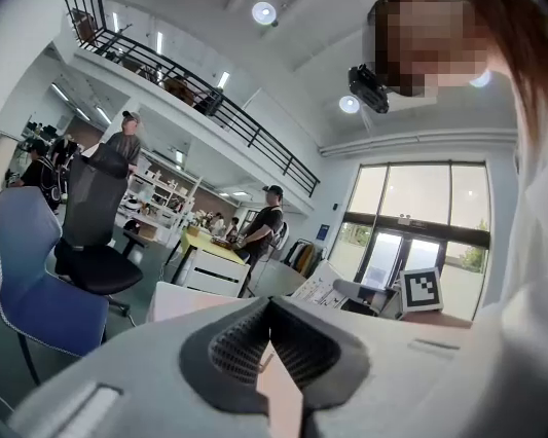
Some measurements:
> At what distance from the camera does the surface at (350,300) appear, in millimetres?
Roughly 255mm
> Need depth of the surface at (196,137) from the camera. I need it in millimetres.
Roughly 2815mm
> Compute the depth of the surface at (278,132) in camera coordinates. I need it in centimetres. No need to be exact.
Roughly 429cm
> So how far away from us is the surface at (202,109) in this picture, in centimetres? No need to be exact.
Roughly 309cm
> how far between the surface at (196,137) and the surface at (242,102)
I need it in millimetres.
Roughly 3432mm
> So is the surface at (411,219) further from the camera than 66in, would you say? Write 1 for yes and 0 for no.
1
